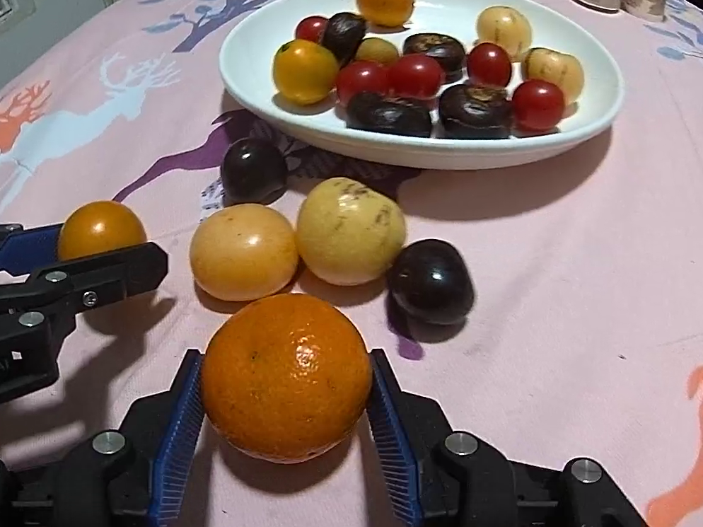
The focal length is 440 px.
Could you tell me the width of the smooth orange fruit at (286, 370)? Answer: I'd say 4.5 cm.
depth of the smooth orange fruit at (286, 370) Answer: I'd estimate 10.1 cm.
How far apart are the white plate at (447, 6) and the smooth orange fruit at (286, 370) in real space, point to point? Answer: I'd say 33.9 cm.
